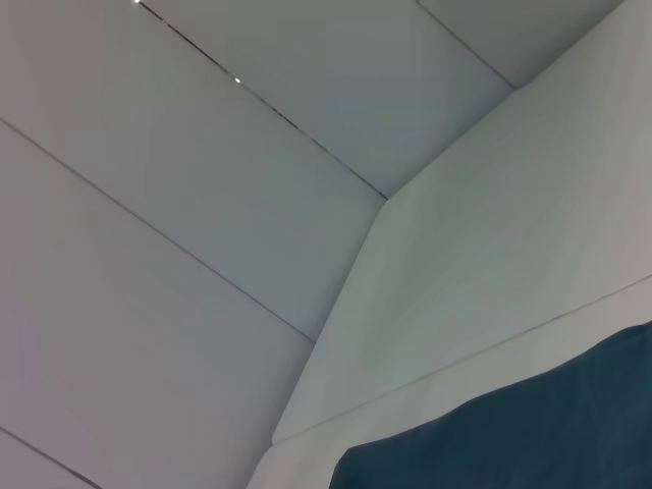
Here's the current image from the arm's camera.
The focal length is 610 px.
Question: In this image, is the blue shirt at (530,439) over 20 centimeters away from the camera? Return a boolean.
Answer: True

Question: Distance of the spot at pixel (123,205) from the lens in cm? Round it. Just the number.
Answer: 106

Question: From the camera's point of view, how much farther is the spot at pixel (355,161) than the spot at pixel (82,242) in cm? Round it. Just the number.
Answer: 29

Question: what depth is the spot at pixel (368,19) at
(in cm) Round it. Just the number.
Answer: 105

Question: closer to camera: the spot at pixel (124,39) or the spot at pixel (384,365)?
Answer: spot at pixel (384,365)

